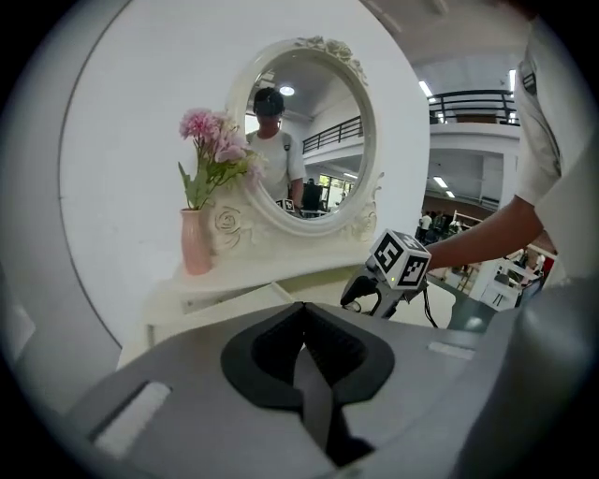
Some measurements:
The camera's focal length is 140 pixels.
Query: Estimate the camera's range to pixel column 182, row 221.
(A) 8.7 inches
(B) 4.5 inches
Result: (A) 8.7 inches
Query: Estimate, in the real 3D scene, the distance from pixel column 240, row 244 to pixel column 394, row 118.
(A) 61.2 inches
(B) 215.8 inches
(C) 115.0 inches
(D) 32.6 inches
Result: (D) 32.6 inches
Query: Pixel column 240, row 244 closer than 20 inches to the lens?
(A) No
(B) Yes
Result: (B) Yes
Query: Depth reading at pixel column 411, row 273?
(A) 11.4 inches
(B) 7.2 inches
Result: (B) 7.2 inches
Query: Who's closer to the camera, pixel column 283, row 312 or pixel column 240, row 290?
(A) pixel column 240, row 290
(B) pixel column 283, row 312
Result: (B) pixel column 283, row 312
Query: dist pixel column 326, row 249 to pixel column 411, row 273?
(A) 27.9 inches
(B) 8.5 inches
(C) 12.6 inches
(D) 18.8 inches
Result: (C) 12.6 inches
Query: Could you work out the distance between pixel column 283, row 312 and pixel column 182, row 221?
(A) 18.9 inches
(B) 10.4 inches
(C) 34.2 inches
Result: (B) 10.4 inches
